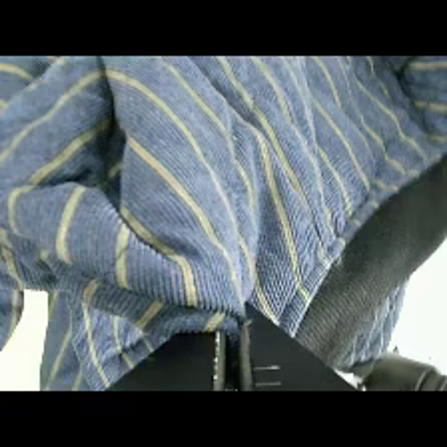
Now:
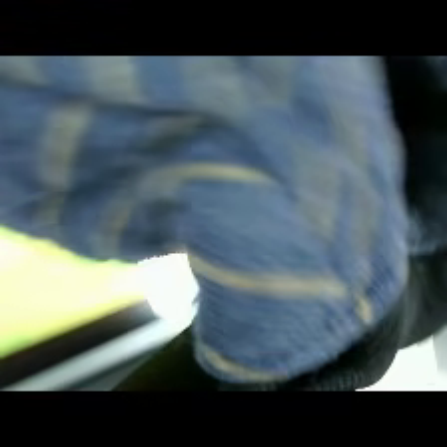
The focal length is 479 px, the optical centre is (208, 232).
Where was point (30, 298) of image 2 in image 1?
out of view
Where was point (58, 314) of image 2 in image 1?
out of view
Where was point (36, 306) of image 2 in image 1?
out of view
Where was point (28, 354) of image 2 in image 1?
out of view
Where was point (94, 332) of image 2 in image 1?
out of view
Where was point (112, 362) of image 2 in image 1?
out of view
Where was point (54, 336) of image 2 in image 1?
out of view
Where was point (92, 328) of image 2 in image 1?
out of view
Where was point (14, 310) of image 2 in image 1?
out of view
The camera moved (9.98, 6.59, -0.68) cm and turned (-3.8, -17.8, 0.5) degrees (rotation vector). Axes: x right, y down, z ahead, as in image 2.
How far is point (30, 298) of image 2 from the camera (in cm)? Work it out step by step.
In image 1: out of view, so can't triangulate
Depth ≈ 38.3 cm
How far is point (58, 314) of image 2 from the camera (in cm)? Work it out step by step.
In image 1: out of view, so can't triangulate
Depth ≈ 39.7 cm
